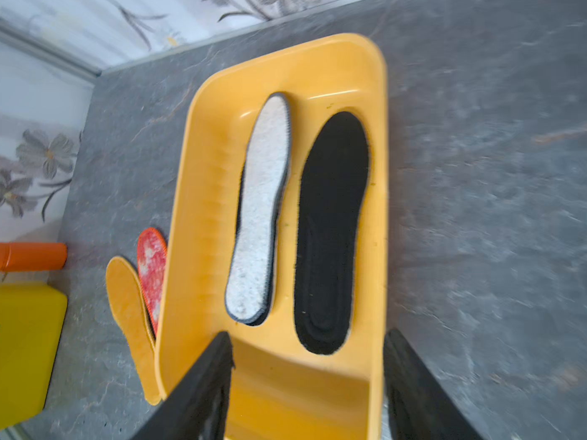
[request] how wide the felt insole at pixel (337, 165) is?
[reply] 64 millimetres
